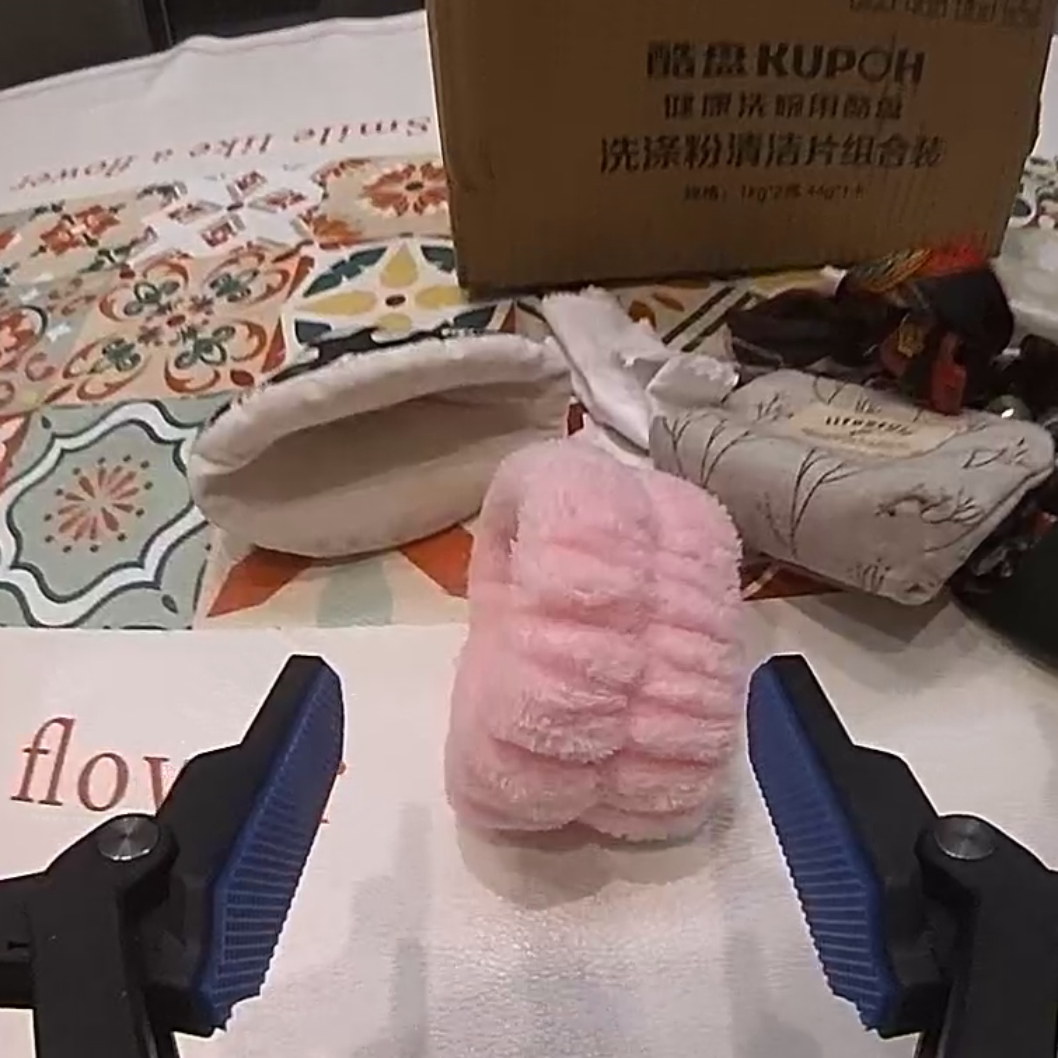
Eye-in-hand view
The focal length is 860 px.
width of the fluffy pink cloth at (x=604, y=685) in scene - 5.3cm
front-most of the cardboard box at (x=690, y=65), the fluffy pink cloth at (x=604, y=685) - the fluffy pink cloth
